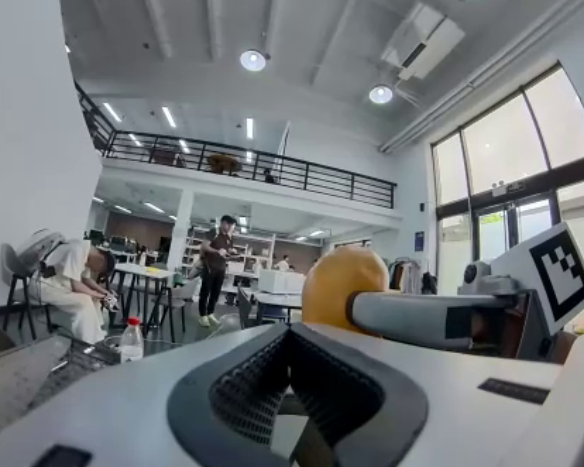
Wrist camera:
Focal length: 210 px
Please tell me the depth of pixel 114,113 as seen from the camera. Tell me briefly.
By my estimate, pixel 114,113 is 5.03 meters from the camera.
For this image, determine the depth of pixel 122,322. Tell me briefly.
Pixel 122,322 has a depth from the camera of 1.99 meters.
what depth is pixel 133,330 at
Use a full sentence.
The estimated depth of pixel 133,330 from the camera is 0.45 meters.
How much distance separates the camera from pixel 282,134? Tell me briefly.
Looking through the camera, pixel 282,134 is about 6.05 meters away.
